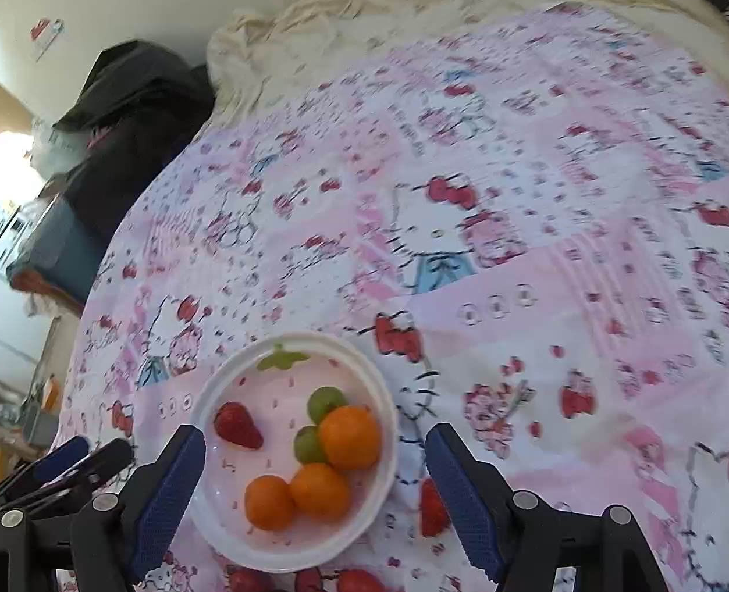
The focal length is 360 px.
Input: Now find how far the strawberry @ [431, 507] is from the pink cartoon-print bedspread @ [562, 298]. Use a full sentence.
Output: The actual distance between the pink cartoon-print bedspread @ [562, 298] and the strawberry @ [431, 507] is close to 164 mm.
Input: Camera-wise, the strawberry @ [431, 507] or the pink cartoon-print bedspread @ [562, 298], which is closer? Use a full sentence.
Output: The nearer to the camera, of the strawberry @ [431, 507] and the pink cartoon-print bedspread @ [562, 298], is the strawberry.
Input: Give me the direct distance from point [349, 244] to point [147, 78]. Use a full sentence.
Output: The 3D distance between point [349, 244] and point [147, 78] comes to 1023 mm.
